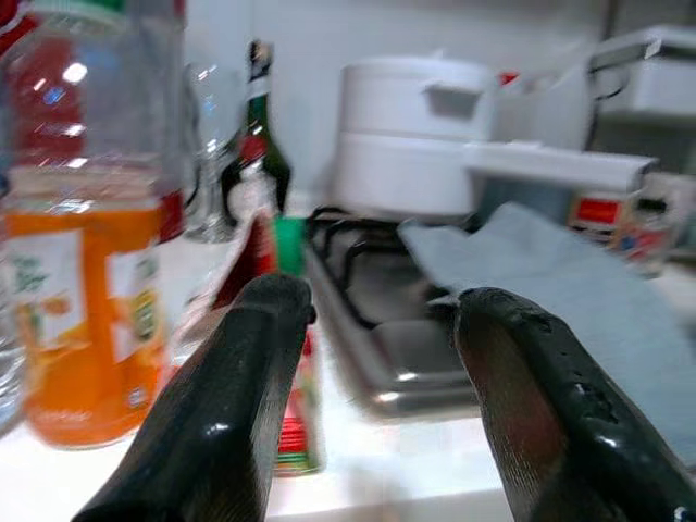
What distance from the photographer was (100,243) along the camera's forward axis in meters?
0.162

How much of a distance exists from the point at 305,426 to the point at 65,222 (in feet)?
0.387

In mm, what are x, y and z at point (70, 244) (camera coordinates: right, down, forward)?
(-100, -4, 158)

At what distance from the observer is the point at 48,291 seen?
6.33 inches

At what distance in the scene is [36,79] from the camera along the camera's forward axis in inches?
5.94

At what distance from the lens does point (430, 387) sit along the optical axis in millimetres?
227

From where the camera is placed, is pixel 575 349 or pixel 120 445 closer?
pixel 575 349

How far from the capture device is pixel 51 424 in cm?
17.6

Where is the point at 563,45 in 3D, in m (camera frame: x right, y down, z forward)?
(0.381, -0.369, 0.762)

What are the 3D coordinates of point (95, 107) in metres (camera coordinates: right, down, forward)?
(-0.091, -0.054, 0.159)

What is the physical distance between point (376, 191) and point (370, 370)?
0.911 feet

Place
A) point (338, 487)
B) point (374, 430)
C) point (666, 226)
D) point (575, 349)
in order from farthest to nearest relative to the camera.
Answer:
point (666, 226)
point (374, 430)
point (338, 487)
point (575, 349)

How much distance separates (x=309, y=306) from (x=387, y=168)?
1.263 ft

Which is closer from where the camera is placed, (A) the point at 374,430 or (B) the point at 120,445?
(B) the point at 120,445

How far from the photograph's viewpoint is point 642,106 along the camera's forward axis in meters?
0.641

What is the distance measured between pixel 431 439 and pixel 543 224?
260 millimetres

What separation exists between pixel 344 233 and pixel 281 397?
1.313 ft

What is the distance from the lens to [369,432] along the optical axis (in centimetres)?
20.7

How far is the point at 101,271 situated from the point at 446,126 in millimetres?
380

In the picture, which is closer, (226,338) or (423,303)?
(226,338)

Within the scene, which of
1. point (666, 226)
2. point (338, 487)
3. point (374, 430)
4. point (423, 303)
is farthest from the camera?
point (666, 226)

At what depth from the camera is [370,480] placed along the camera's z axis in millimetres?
180

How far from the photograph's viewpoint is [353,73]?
0.481 m
